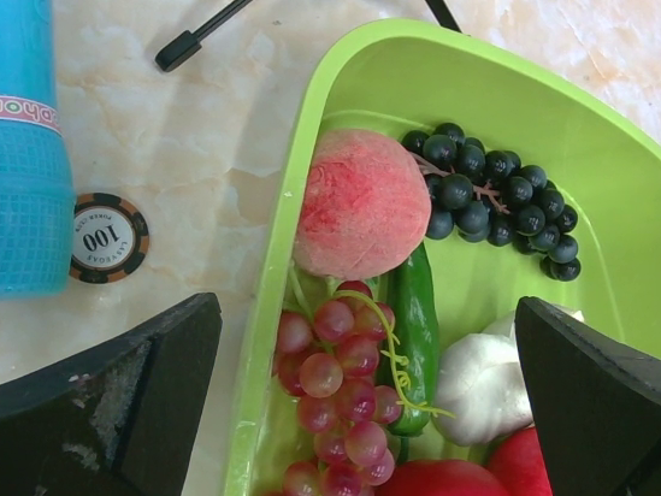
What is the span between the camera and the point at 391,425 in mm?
259

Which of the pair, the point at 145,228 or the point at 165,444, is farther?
the point at 145,228

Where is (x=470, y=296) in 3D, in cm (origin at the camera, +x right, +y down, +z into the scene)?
(8.8, 3.0, 32.1)

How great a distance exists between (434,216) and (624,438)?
19.3 centimetres

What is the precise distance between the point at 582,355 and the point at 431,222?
17.4 cm

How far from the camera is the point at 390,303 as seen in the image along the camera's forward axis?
10.87 inches

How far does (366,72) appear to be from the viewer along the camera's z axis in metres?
0.236

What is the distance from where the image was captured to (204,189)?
25.6 centimetres

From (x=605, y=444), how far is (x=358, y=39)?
0.558 feet

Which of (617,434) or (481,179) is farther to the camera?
(481,179)

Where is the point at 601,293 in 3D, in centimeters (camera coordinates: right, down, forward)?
(18.8, 3.1, 34.8)

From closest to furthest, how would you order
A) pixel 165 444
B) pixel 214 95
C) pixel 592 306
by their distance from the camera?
pixel 165 444 → pixel 214 95 → pixel 592 306

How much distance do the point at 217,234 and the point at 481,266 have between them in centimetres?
16.7

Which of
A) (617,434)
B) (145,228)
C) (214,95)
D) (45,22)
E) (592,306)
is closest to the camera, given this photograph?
(617,434)

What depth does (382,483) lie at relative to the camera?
23.3 centimetres

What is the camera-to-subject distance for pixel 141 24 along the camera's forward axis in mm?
251

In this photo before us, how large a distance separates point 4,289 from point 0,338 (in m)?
0.044

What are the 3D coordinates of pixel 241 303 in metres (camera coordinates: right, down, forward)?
(-0.043, 0.027, 0.259)

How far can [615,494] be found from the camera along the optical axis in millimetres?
86

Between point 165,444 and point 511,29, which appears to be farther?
point 511,29

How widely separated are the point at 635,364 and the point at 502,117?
0.730 feet

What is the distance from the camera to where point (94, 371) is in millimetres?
92

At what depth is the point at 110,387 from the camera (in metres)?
0.091
